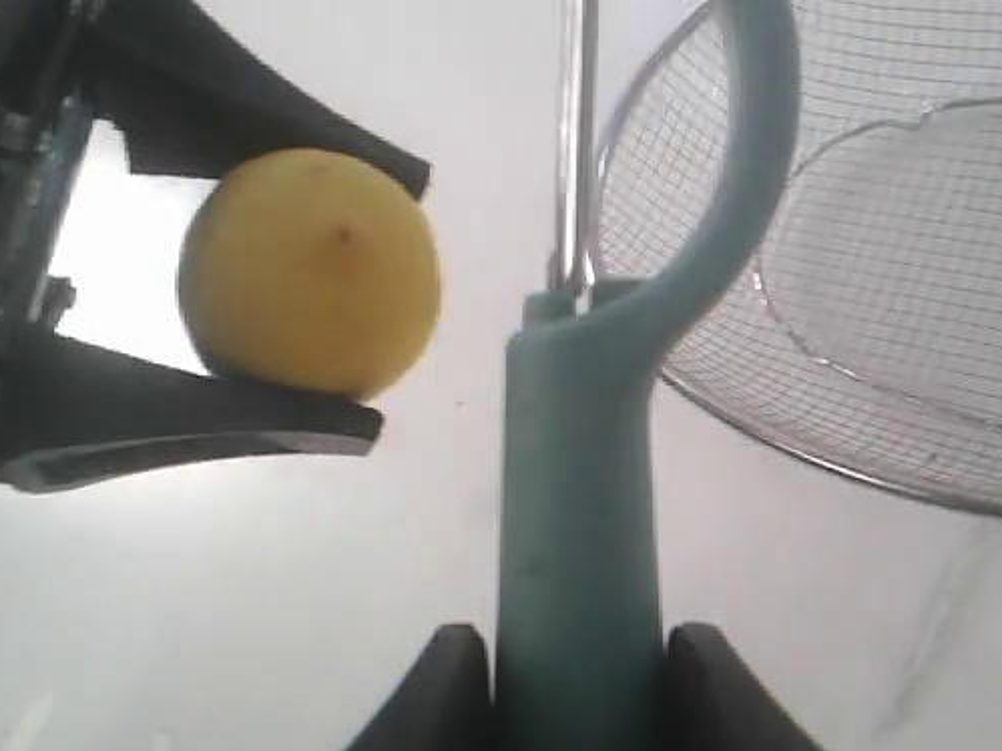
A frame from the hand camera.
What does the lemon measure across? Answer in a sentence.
Edge to edge, the lemon spans 5.3 cm.
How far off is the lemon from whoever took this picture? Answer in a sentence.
The range from the camera to the lemon is 19.6 cm.
